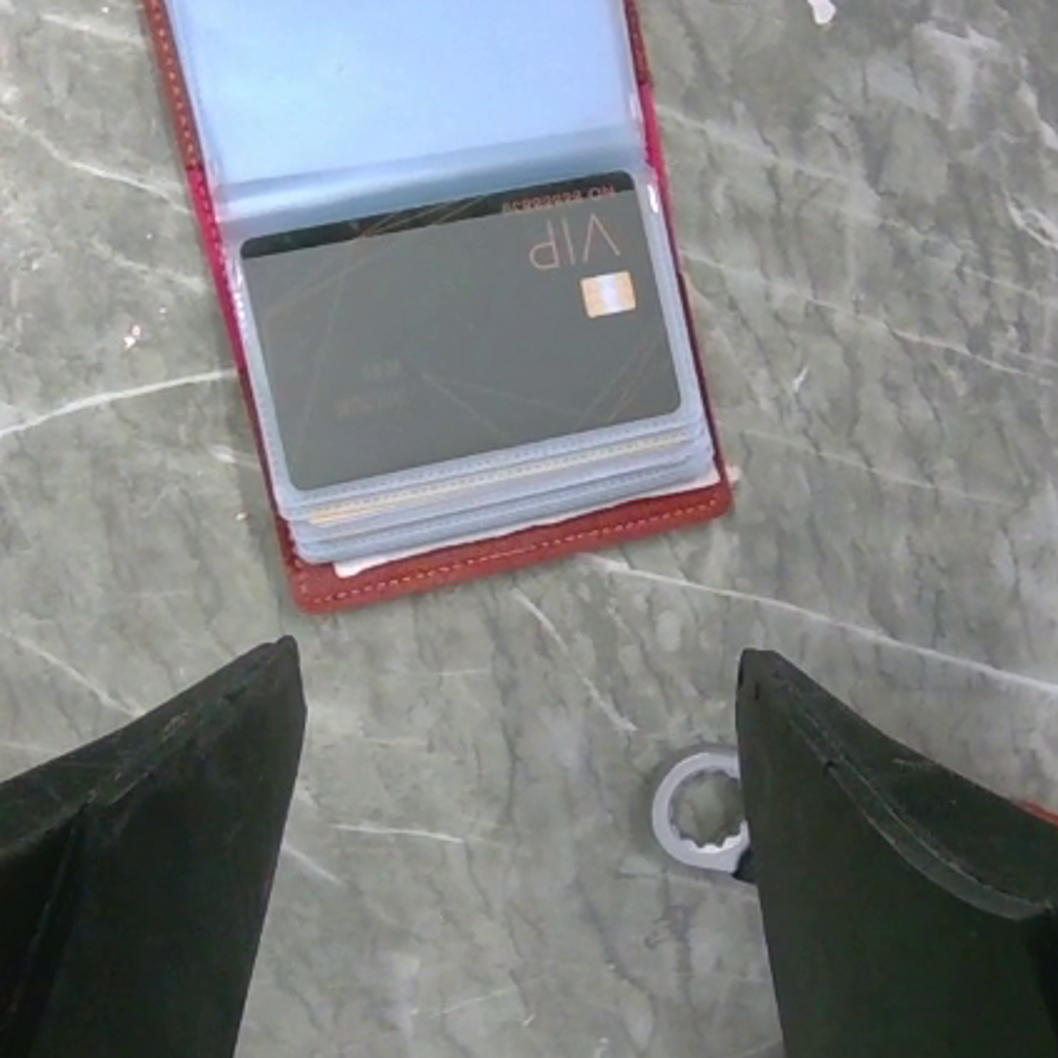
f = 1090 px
**In screen terms, is the red card holder at (649, 516) up or down from the dark credit card?**
down

**The gripper's maximum opening is 2 centimeters. Is the dark credit card too wide to go between the fingers? (Y/N)**
Y

**To get to the red card holder at (649, 516), must the dark credit card move right or left in the picture?**
right

